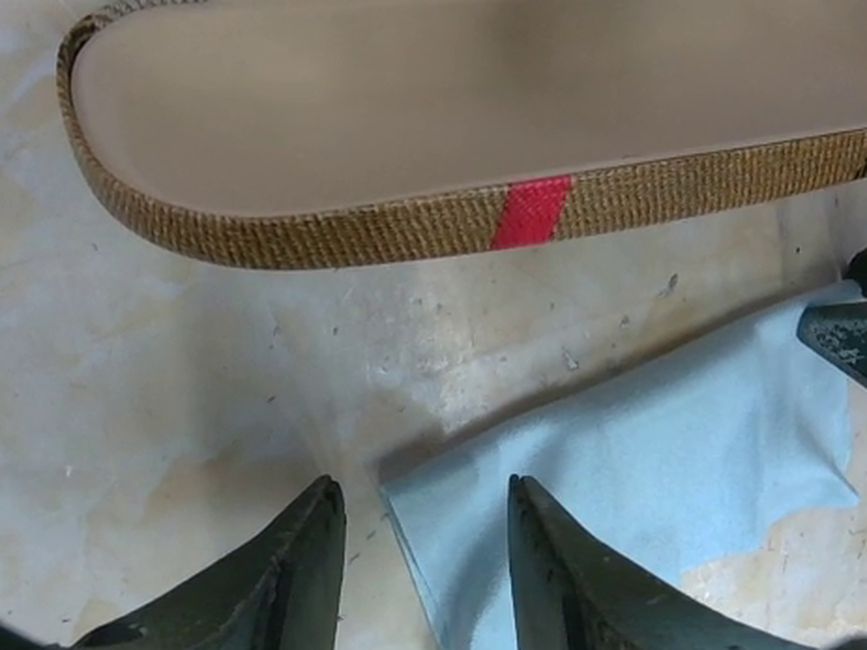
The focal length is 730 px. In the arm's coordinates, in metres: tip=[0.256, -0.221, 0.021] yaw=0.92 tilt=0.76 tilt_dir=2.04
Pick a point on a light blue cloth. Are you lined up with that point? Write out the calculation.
Light blue cloth: at (676, 457)
Spot straight below the gripper: (410, 483)
Gap right in the image ~ 0.068 m
Gap up in the image ~ -0.001 m
Image right, in the arm's axes = (cos(yaw), sin(yaw)) = (cos(0.92), sin(0.92)) = (0.606, 0.796)
Image up, in the arm's axes = (-sin(yaw), cos(yaw)) = (-0.796, 0.606)
Move = gap right * image right + gap up * image up = 0.068 * (0.606, 0.796) + (-0.001) * (-0.796, 0.606) = (0.042, 0.054) m
Goal = tip + move = (0.256, -0.221) + (0.042, 0.054) = (0.298, -0.167) m
Length of the move = sqrt(0.042**2 + 0.054**2) = 0.068 m
Lined up (within 0.02 m)? 0.068 >= 0.02, so no
